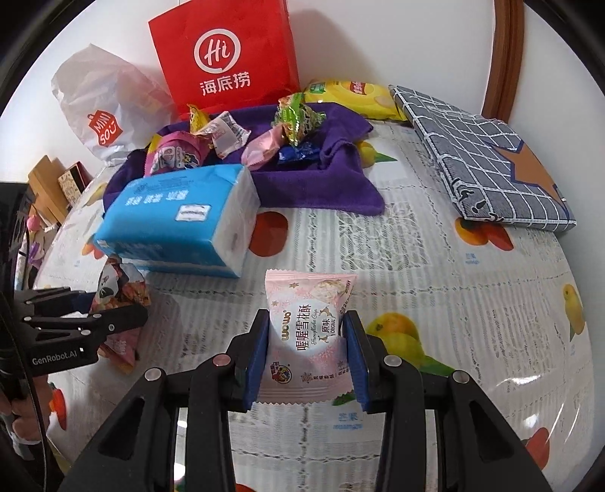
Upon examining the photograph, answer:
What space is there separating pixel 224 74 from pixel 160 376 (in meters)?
0.409

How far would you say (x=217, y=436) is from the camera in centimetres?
4.3

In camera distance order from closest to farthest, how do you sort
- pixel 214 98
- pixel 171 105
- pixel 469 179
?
pixel 469 179, pixel 214 98, pixel 171 105

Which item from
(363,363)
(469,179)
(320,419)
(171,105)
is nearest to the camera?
(363,363)

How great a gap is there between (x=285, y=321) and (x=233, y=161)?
0.249m

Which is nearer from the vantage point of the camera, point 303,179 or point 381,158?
point 303,179

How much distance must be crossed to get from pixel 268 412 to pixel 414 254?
166mm

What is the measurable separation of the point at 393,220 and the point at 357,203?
3.8 centimetres

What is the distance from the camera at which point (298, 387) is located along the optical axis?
9.2cm

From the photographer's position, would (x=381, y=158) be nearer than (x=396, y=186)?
No

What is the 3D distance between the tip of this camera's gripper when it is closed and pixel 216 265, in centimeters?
8.2

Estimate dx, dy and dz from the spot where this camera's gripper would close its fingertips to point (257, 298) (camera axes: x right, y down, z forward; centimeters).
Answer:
(-4.0, -0.5, 4.5)

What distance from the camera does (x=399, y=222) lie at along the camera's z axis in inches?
8.10

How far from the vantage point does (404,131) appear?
1.006 feet

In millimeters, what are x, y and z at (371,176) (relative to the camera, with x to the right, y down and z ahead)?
(73, -92, 245)

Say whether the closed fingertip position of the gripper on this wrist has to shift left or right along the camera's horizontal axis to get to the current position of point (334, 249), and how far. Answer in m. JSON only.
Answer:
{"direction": "right", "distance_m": 0.022}

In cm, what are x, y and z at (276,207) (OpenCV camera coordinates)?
(-3.1, -4.9, 22.7)

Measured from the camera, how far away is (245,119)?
33.4 centimetres

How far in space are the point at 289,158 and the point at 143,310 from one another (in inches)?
8.12

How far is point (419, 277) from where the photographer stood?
0.566ft

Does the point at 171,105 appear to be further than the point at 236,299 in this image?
Yes

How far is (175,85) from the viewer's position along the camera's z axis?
0.281m

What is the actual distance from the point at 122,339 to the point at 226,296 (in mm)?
96

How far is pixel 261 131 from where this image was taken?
1.068 ft

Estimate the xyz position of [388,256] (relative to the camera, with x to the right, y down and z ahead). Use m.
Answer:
(0.067, -0.001, 0.186)

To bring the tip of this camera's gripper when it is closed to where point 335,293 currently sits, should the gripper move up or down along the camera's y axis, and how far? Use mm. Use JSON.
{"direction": "up", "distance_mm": 19}

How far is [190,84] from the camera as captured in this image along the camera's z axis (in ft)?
0.931
